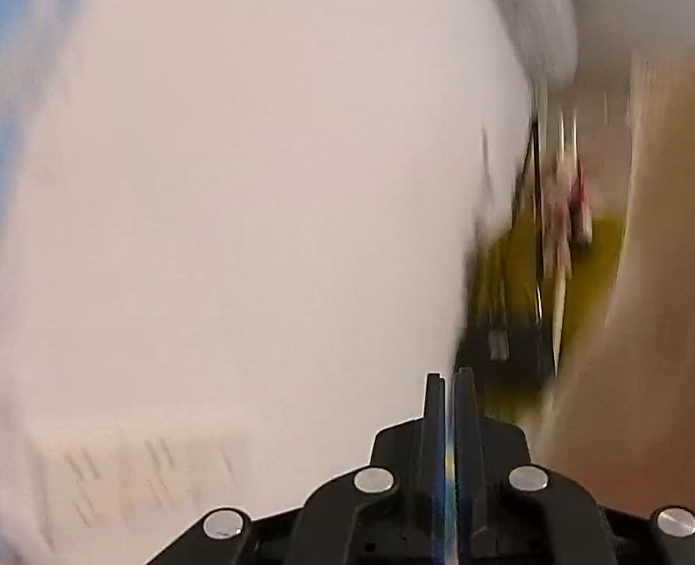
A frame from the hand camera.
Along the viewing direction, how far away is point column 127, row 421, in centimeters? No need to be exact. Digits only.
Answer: 34
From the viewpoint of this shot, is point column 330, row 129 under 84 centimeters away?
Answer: yes
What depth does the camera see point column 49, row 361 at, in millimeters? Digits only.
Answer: 283
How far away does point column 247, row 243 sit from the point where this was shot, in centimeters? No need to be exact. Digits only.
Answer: 44
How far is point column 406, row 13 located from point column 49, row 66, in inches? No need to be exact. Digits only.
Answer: 21
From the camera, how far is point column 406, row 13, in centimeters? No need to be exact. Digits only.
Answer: 63
